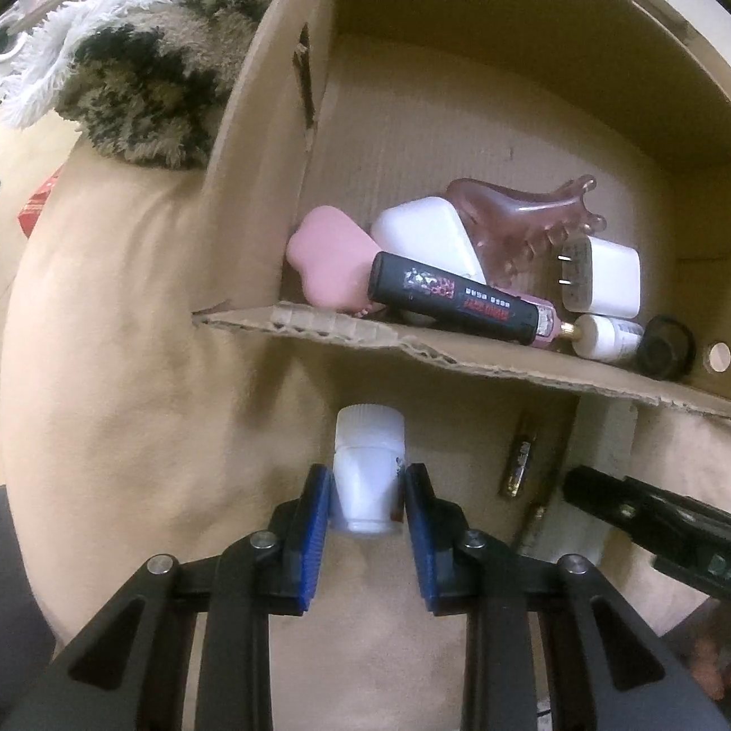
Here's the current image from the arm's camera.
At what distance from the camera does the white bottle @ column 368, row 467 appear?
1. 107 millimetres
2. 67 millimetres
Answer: 1. 107 millimetres
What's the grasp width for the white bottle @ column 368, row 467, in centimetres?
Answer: 2.2 centimetres.
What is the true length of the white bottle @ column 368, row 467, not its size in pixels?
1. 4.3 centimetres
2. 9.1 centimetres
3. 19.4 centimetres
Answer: 1. 4.3 centimetres
